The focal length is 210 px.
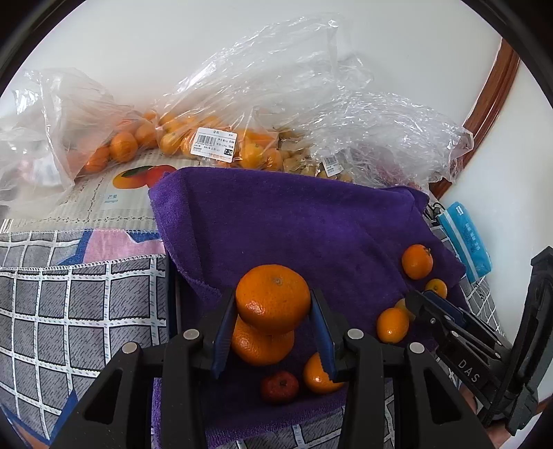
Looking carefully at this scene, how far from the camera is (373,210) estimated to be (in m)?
0.266

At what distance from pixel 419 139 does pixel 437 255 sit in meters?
0.161

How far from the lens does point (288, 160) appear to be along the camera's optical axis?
26.1 centimetres

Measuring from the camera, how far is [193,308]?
0.132 meters

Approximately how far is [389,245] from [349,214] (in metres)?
0.067

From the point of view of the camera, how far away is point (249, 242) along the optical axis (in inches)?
7.37

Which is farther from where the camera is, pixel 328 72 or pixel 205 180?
pixel 328 72

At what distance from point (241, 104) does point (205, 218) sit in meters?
0.153

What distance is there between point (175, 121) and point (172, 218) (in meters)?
0.160

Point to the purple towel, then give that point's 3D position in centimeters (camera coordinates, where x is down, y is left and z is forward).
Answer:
(294, 221), at (-1.9, -2.2, 21.8)

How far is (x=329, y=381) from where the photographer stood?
108mm

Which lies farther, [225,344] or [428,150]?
[428,150]

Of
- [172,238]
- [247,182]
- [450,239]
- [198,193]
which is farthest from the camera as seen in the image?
[450,239]

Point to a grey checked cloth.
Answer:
[80,311]

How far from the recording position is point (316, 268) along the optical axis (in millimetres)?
192

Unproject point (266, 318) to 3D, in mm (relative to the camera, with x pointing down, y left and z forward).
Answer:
(37, 3, 97)

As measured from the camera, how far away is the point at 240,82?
0.666 feet

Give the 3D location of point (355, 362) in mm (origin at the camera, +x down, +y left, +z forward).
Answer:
(45, -30, 65)

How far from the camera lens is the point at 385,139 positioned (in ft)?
0.778

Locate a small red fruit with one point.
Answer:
[279,387]
